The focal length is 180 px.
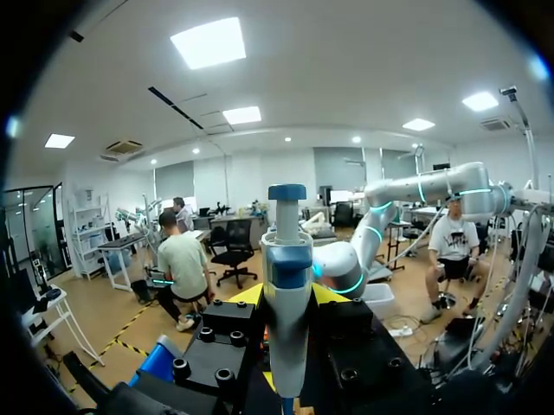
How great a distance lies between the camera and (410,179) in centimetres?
52.4

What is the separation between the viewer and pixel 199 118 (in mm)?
2526

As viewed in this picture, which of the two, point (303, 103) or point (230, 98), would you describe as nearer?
point (230, 98)

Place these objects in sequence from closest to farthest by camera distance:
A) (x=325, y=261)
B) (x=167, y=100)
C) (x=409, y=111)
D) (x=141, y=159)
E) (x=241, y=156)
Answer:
1. (x=325, y=261)
2. (x=167, y=100)
3. (x=409, y=111)
4. (x=141, y=159)
5. (x=241, y=156)

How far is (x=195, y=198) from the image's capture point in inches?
203.70

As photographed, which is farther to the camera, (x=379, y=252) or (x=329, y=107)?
(x=379, y=252)

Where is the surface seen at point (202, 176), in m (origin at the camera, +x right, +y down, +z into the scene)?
(-2.508, -1.205, 5.122)

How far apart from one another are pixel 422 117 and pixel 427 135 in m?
1.585

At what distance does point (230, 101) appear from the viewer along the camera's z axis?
2.214 m

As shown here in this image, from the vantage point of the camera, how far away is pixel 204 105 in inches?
84.12

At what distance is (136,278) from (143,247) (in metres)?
2.278

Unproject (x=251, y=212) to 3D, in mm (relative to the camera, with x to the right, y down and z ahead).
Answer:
(-763, -90, 4105)

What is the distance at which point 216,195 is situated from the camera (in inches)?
205.02

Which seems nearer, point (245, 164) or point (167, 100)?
point (167, 100)

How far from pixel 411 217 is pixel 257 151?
444.8 centimetres

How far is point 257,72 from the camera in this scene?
5.216 ft

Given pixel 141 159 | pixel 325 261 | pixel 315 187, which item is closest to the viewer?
pixel 325 261

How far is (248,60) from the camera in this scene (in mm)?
1340

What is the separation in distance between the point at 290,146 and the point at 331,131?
5.299 feet

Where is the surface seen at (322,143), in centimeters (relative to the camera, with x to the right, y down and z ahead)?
(106.3, -207.7, 491.6)

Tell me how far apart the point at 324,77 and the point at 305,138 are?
254.7 cm

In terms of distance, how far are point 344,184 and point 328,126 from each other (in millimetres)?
2329

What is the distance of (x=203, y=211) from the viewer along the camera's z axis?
16.157 feet
